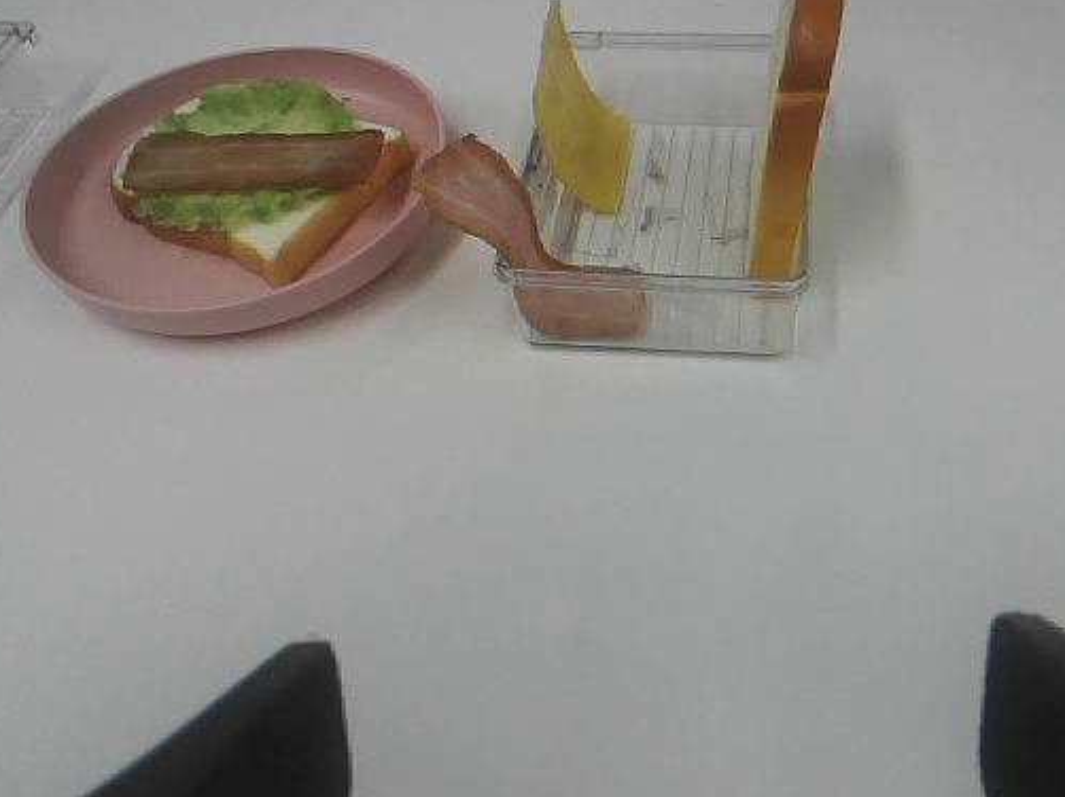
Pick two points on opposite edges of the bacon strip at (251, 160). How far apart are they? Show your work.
Physical span: about 12.5 cm
Edges: (128, 161), (376, 159)
Apparent span = sqrt((376 - 128)^2 + (161 - 159)^2) = 248 px
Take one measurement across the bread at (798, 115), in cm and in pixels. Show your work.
Physical span: about 2.1 cm
Edges: (769, 110), (821, 120)
Apparent span = sqrt((821 - 769)^2 + (120 - 110)^2) = 53 px
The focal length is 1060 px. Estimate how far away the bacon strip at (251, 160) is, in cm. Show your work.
Depth = focal length * physical span / apparent span = 1060 * 12.5 / 248 = 53.4 cm
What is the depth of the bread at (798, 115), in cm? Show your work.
Depth = focal length * physical span / apparent span = 1060 * 2.1 / 53 = 42.0 cm
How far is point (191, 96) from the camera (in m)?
0.583
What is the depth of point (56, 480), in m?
0.441
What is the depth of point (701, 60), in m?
0.558
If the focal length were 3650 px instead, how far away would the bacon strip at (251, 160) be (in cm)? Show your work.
Depth = focal length * physical span / apparent span = 3650 * 12.5 / 248 = 184.0 cm
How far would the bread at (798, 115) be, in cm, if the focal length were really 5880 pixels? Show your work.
Depth = focal length * physical span / apparent span = 5880 * 2.1 / 53 = 233.0 cm
